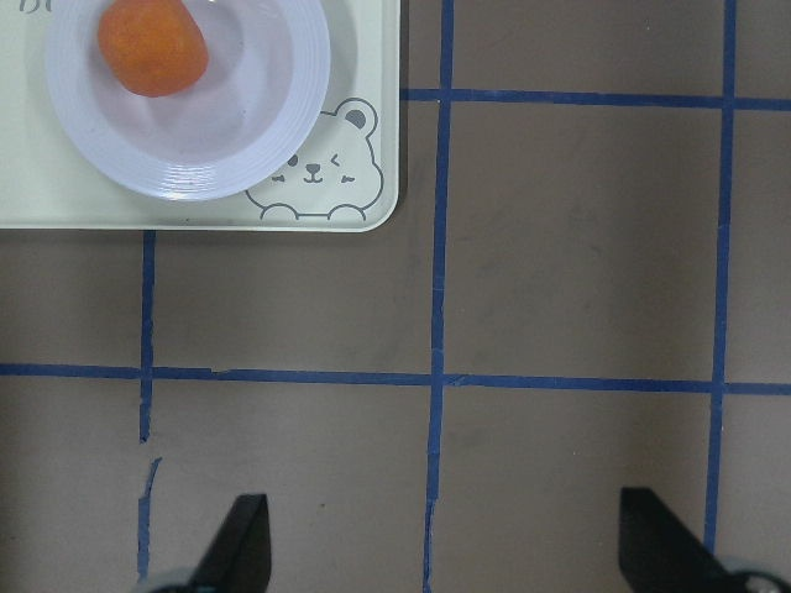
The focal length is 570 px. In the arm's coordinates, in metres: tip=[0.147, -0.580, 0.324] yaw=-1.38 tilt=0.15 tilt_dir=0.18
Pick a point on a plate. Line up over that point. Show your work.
Plate: at (207, 141)
Where the gripper would land: (414, 378)
Offset right in the picture: about -0.167 m
Offset up in the picture: about 0.202 m
Picture right, in the arm's axes = (cos(yaw), sin(yaw)) = (cos(-1.38), sin(-1.38)) = (0.190, -0.982)
Picture up, in the arm's axes = (-sin(yaw), cos(yaw)) = (0.982, 0.190)
Move = offset right * picture right + offset up * picture up = -0.167 * (0.190, -0.982) + 0.202 * (0.982, 0.190) = (0.167, 0.202) m
Goal = tip + move = (0.147, -0.580) + (0.167, 0.202) = (0.314, -0.378) m
Length of the move = sqrt(0.167^2 + 0.202^2) = 0.262 m
Lined up before the move (within 0.02 m)? 0.262 >= 0.02, so no
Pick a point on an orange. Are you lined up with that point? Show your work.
Orange: at (152, 46)
Where the gripper would land: (414, 378)
Offset right in the picture: about -0.180 m
Offset up in the picture: about 0.249 m
Picture right, in the arm's axes = (cos(yaw), sin(yaw)) = (cos(-1.38), sin(-1.38)) = (0.190, -0.982)
Picture up, in the arm's axes = (-sin(yaw), cos(yaw)) = (0.982, 0.190)
Move = offset right * picture right + offset up * picture up = -0.180 * (0.190, -0.982) + 0.249 * (0.982, 0.190) = (0.210, 0.224) m
Goal = tip + move = (0.147, -0.580) + (0.210, 0.224) = (0.357, -0.356) m
Length of the move = sqrt(0.210^2 + 0.224^2) = 0.307 m
Lined up (within 0.02 m)? 0.307 >= 0.02, so no
